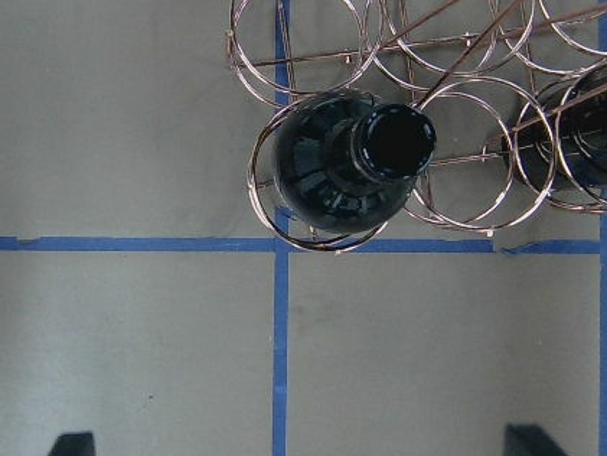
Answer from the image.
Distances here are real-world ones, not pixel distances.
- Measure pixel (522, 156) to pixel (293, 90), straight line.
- As the crow flies, pixel (522, 156) to pixel (293, 90) is 16.4 centimetres.
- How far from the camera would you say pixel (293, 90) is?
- Pixel (293, 90) sits 47.8 centimetres from the camera.
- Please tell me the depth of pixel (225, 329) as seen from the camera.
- The z-distance from the camera to pixel (225, 329) is 48.1 centimetres.
